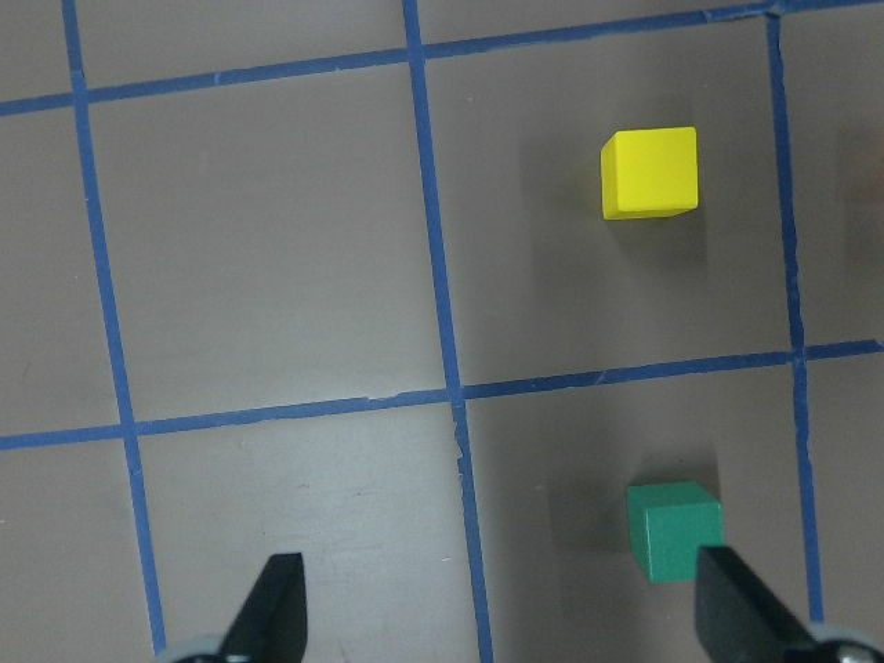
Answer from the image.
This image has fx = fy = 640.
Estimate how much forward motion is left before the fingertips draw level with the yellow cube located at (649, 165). The yellow cube located at (649, 165) lies ahead of the gripper tips, along the gripper axis, by 9.9 in.
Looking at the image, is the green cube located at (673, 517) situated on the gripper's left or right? The side of the gripper that the green cube located at (673, 517) is on is the right.
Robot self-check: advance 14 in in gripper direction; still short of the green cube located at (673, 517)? No.
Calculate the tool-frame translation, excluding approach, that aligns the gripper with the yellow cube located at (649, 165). To point right at the yellow cube located at (649, 165), I need to shift 4.4 in to the right and 5.3 in up.
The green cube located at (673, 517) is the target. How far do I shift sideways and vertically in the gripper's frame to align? In gripper coordinates, pointing the fingers straight at the green cube located at (673, 517) calls for a shift of 5.1 in to the right and 3.4 in down.
